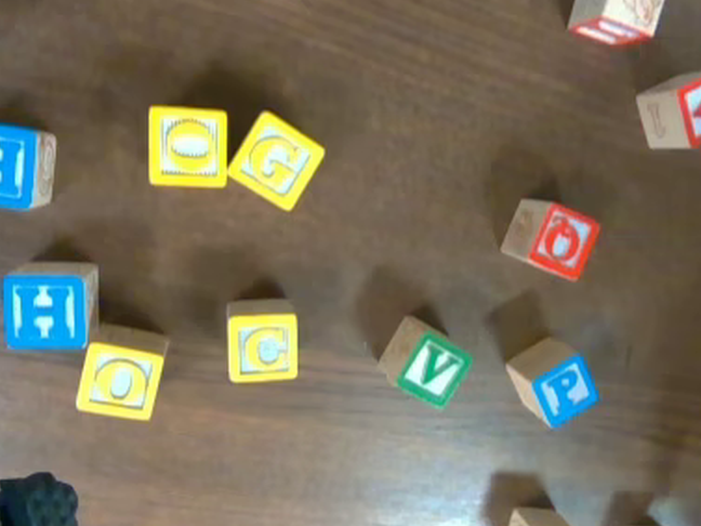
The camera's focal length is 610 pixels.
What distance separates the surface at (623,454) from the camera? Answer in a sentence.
The surface at (623,454) sits about 354 mm away.
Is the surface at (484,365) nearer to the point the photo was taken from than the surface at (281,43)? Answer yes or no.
no
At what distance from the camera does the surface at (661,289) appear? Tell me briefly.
340 mm, roughly.
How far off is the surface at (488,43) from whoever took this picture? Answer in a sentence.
The surface at (488,43) sits about 296 mm away.
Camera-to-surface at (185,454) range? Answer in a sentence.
The depth is 299 mm.
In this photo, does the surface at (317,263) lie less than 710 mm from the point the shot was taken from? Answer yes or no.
yes
